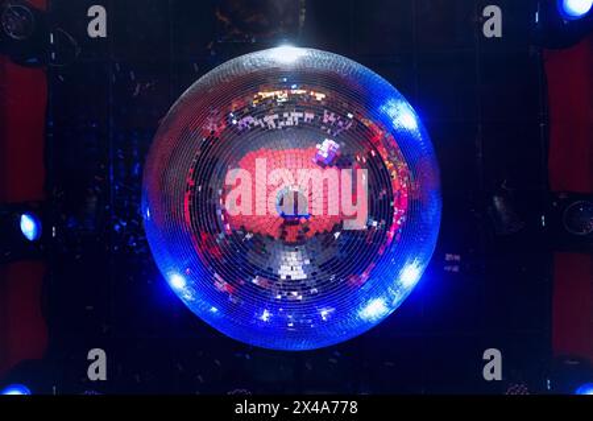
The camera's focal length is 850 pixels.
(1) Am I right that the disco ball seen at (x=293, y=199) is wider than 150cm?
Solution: No
